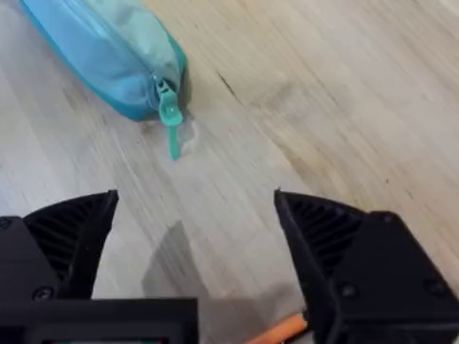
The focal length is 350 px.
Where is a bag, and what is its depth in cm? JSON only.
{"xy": [109, 38], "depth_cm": 25.0}
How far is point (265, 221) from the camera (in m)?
0.282
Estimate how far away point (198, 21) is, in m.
0.341
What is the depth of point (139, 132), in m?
0.327
